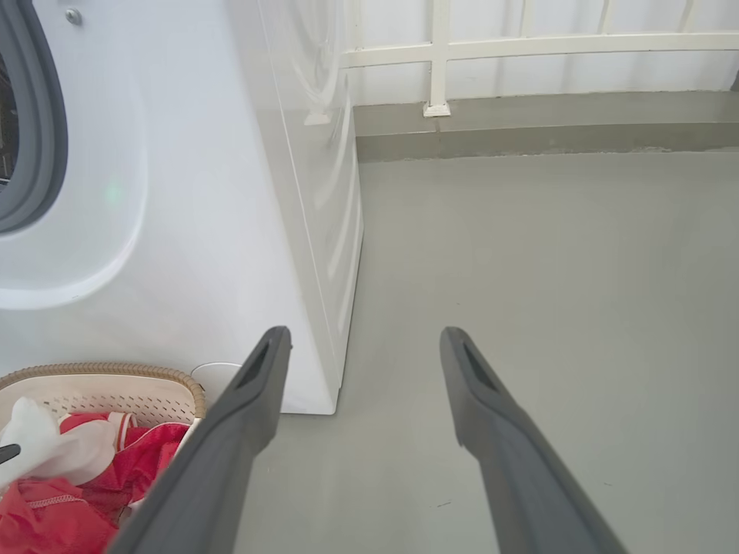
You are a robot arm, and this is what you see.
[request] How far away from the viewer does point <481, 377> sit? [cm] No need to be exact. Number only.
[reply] 9
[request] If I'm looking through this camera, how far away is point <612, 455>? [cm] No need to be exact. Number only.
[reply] 44
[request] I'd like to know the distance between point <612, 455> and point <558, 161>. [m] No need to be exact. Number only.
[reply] 0.78
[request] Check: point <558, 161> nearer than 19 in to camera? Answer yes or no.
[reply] No.
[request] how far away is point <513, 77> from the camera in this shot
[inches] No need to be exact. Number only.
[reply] 46
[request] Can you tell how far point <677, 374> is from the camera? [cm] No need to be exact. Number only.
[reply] 51
